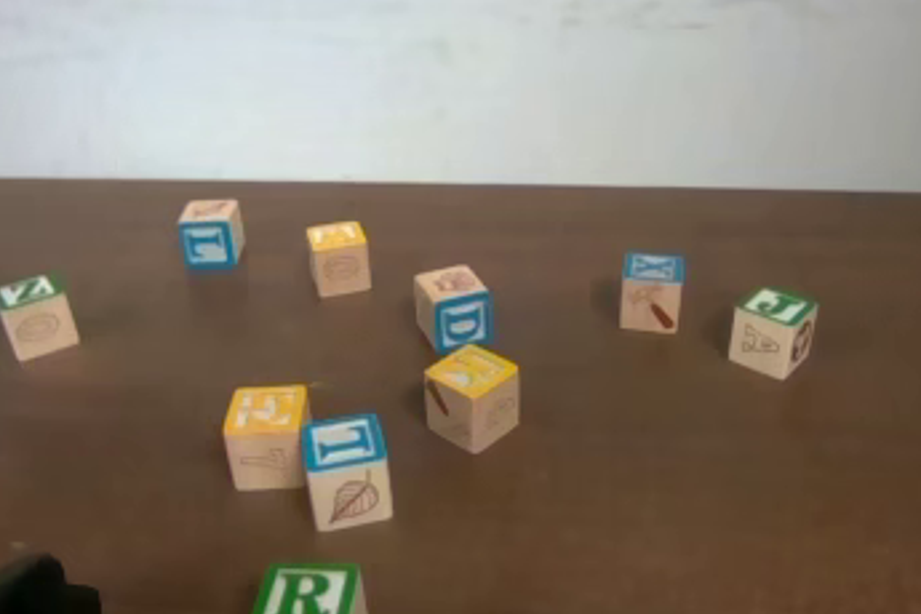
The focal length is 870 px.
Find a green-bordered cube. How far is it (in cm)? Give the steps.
Pixel: (33, 305)
Endpoints: (25, 281), (47, 350)
Size in the image = sqrt((47 - 25)**2 + (350 - 281)**2) = 72 px
Actual size ~ 3.7 cm
Distance from the camera = focal length * actual size / size in the image = 870 * 3.7 / 72 = 44.7 cm
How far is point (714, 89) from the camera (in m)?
0.582
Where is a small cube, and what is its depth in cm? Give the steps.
Pixel: (775, 313)
Endpoints: (764, 372), (780, 291)
Size in the image = sqrt((780 - 764)**2 + (372 - 291)**2) = 83 px
Actual size ~ 4.1 cm
Distance from the camera = focal length * actual size / size in the image = 870 * 4.1 / 83 = 43.0 cm
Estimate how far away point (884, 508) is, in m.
0.340
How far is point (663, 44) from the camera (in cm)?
57.0
